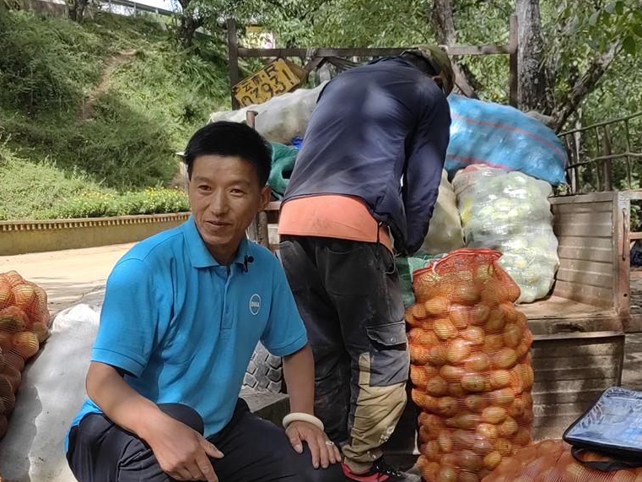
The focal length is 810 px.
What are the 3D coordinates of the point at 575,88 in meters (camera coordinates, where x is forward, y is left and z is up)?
(9.36, -2.92, 1.74)

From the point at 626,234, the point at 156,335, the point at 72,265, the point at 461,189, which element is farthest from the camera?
the point at 72,265

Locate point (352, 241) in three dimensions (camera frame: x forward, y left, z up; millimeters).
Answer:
(3243, -126, -6)

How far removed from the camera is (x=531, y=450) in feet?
8.78

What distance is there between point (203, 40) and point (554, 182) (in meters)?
28.1

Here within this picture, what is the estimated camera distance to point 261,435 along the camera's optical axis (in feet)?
8.39

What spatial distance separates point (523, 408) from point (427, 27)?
1438 centimetres

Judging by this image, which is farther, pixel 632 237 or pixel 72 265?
pixel 72 265

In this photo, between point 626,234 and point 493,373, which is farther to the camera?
point 626,234

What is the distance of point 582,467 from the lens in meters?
2.44

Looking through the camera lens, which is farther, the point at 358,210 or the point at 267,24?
the point at 267,24

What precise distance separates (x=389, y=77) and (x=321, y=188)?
576 millimetres

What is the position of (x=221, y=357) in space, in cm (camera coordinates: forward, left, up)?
(248, 30, -36)

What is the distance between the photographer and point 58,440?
9.48 feet

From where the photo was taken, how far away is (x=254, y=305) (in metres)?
2.56

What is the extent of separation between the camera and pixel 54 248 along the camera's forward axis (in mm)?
16305

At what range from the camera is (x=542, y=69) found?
26.5ft

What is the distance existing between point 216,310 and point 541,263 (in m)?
2.43

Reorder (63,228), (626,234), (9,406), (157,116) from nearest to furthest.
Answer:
(9,406), (626,234), (63,228), (157,116)

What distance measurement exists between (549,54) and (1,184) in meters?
13.7

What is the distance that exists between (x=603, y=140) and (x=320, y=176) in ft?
8.23

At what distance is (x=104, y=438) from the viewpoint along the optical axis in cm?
232

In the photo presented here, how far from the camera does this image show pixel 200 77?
95.1ft
